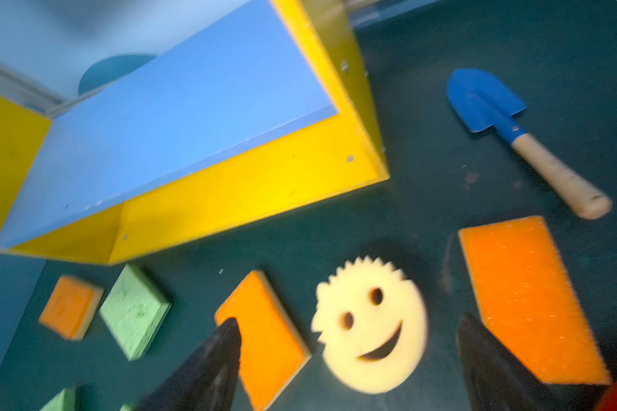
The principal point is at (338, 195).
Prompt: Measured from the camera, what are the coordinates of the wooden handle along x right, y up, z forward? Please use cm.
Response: 19.3, -1.4, 20.5

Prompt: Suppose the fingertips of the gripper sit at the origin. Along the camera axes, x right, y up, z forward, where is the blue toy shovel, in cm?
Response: 16.3, 13.2, 20.0

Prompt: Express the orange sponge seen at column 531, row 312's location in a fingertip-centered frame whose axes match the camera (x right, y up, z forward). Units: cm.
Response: 14.9, -4.7, 10.9

